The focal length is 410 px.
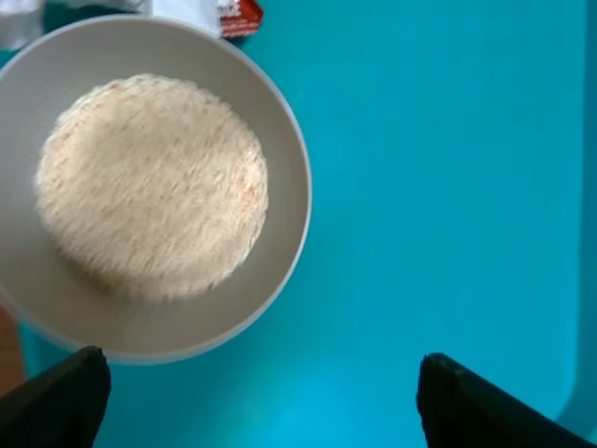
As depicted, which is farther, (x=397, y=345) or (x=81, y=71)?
(x=397, y=345)

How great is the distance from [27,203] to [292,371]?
14.5 cm

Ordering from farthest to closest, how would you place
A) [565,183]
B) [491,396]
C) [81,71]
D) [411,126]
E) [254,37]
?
[565,183] → [411,126] → [254,37] → [81,71] → [491,396]

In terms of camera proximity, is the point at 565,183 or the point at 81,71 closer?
the point at 81,71

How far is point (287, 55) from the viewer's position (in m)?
0.189

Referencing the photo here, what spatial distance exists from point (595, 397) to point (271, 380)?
191 mm

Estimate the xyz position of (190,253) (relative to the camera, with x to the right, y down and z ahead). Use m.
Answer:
(-0.048, 0.013, 0.175)

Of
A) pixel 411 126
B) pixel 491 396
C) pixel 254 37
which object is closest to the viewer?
pixel 491 396

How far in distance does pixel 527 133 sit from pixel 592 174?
0.046m

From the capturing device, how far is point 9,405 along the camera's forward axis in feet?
0.199

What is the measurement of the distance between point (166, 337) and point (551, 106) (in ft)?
0.735

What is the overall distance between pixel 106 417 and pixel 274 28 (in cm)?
20.2

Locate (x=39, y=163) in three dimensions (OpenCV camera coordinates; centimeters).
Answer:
(-10.3, -2.4, 15.1)

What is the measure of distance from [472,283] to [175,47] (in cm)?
18.6

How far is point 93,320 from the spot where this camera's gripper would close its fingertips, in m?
0.088

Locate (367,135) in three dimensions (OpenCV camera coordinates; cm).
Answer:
(3.3, -4.4, 20.2)

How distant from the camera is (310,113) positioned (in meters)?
0.194

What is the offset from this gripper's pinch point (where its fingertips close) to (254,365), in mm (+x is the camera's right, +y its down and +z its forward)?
(-14, 37, 108)

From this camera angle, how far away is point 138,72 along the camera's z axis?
154 millimetres

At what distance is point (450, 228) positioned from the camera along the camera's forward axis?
218mm

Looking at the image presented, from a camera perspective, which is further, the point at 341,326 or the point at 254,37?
the point at 341,326

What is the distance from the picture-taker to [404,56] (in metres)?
0.201

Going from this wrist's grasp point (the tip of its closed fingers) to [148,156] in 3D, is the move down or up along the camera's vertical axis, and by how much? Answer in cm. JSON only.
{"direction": "up", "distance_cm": 6.3}

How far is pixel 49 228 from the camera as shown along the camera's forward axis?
15.7 cm

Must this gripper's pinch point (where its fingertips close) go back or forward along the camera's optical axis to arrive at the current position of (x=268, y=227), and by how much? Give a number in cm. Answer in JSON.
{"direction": "forward", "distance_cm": 7.8}

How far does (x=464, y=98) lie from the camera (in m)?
0.211

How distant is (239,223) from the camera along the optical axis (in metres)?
0.177
